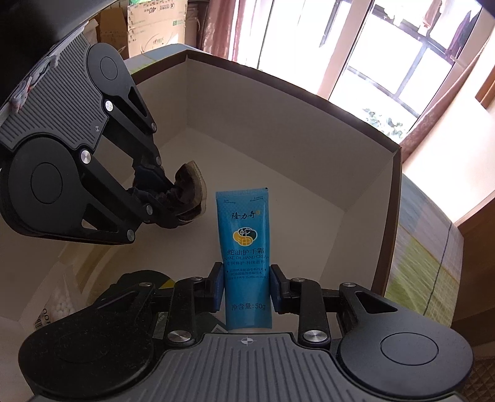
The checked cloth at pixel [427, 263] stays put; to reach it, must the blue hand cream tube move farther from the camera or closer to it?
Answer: Farther.
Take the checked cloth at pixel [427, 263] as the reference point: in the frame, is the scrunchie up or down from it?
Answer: Up.
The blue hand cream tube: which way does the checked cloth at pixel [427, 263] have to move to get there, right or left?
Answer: Left.
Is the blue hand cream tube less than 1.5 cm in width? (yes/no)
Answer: No.
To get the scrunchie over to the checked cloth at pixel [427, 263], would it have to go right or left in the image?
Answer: Right.
